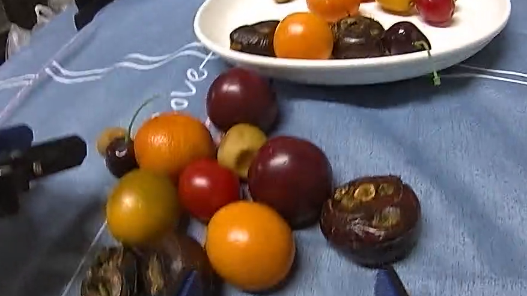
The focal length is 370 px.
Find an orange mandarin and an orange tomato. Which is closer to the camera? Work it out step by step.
Orange mandarin: at (173, 144), depth ≈ 17.8 cm
Orange tomato: at (250, 244), depth ≈ 13.2 cm
Compare the depths: 13.2 < 17.8
Answer: orange tomato
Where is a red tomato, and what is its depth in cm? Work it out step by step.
Pixel: (208, 189)
Opposite edges: (181, 204), (232, 170)
Apparent span = √((232 − 181)² + (204 − 170)²) = 61 px
Actual span ≈ 2.9 cm
Distance = focal length × actual span / apparent span = 370 × 2.9 / 61 = 17.6 cm
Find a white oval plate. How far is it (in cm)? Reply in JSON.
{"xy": [480, 36], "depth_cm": 18.3}
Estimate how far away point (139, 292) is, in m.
0.15
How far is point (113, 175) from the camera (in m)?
0.21
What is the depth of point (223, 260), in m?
0.14
